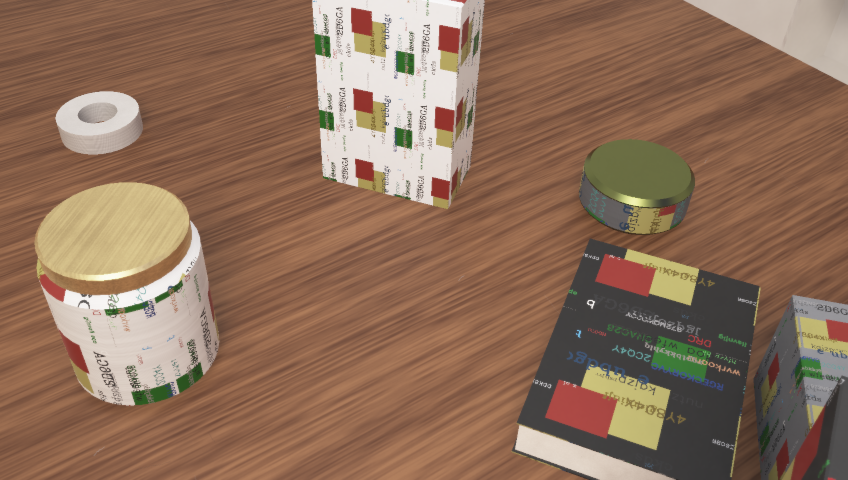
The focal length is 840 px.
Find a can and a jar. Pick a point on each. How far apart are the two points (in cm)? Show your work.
Can: pixel (636, 187), depth ≈ 62.7 cm
Jar: pixel (128, 292), depth ≈ 44.8 cm
Offset in the image plane ≈ 32.4 cm
Depth offset = 62.7 - 44.8 = 17.9 cm
Total distance = √(offset in the image plane² + depth offset²) = √(32.4² + 17.9²) = 37.0 cm
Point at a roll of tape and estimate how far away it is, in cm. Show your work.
Location: (99, 110)
Opposite edges: (60, 132), (139, 112)
Apparent size = √((139 - 60)² + (132 - 112)²) = 81 px
True size ≈ 6.5 cm
Depth = focal length × true size / apparent size = 840 × 6.5 / 81 = 67.4 cm
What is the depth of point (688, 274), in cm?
56.8
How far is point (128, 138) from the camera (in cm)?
70.2
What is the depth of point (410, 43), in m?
0.57
